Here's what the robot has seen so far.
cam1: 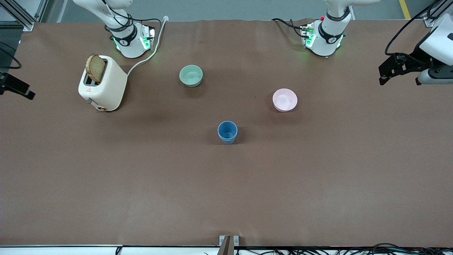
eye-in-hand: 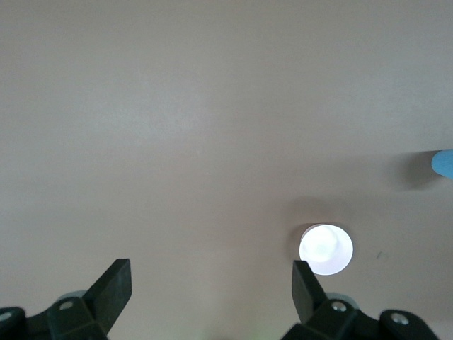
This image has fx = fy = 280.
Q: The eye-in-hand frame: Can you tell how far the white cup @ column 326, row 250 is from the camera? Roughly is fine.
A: ~65 cm
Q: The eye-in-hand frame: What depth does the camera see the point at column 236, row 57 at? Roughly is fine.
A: ~61 cm
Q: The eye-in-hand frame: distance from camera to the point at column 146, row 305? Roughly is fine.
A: ~70 cm
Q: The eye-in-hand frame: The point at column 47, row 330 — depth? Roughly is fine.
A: ~10 cm
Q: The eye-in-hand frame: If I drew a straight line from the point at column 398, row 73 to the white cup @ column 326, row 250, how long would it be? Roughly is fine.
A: ~42 cm
